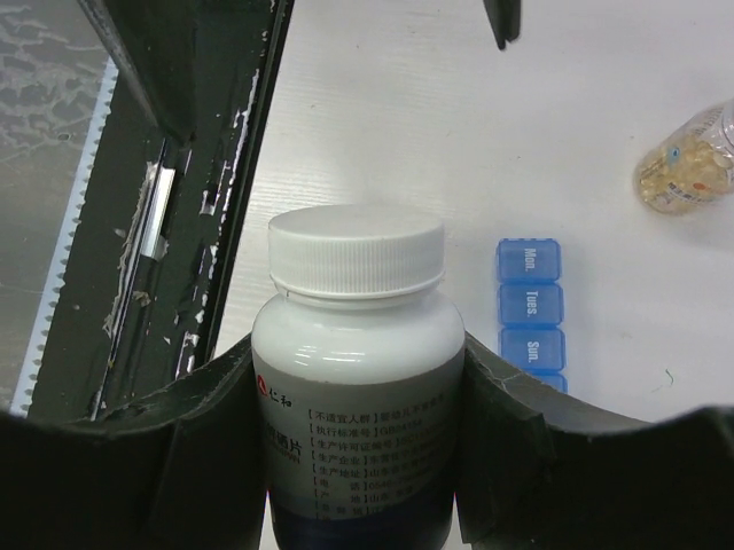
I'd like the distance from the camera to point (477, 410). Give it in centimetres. About 9.8 cm.
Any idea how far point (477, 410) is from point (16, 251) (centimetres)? I'd say 38.2 cm.
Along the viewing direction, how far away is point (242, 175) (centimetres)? Its depth is about 33.7 cm.
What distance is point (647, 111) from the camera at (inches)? Around 12.6 in.
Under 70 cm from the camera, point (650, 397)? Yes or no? yes
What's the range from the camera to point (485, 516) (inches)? Somewhere near 3.6 in.
